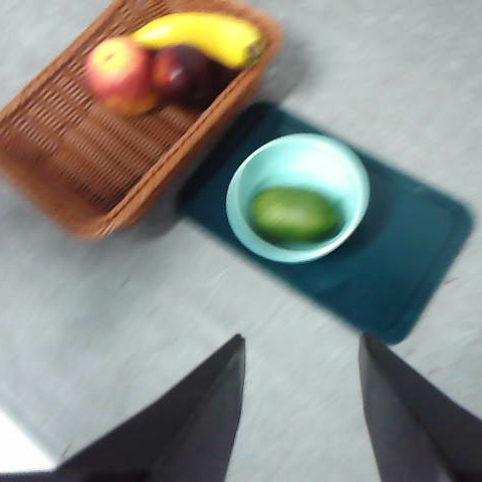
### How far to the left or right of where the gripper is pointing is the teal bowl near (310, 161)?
right 0.4 in

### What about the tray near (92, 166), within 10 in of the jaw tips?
no

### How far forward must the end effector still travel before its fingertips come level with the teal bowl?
12.7 in

